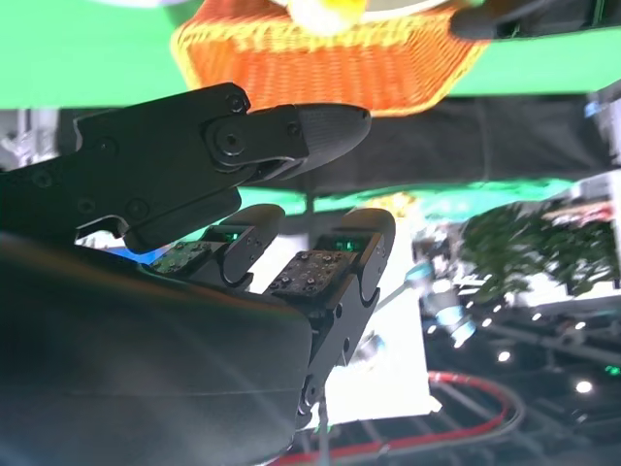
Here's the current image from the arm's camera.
**Question:** Tell me the distance from the viewpoint to point column 212, row 70. Report lengths in meters. Just the number.
**Answer:** 0.40

**Question:** From where the camera is, is point column 434, row 389 the more distant one compared to point column 501, row 447?
**Answer:** Yes

**Question:** Range to point column 494, row 278, in meters? Just the number.
**Answer:** 3.80

**Question:** how far away is point column 563, row 384 from the camera in this shot
Report lengths in meters. Just the number.
**Answer:** 4.77

**Question:** What's the camera depth reading for point column 497, row 392, in meters? Just the number.
**Answer:** 4.82

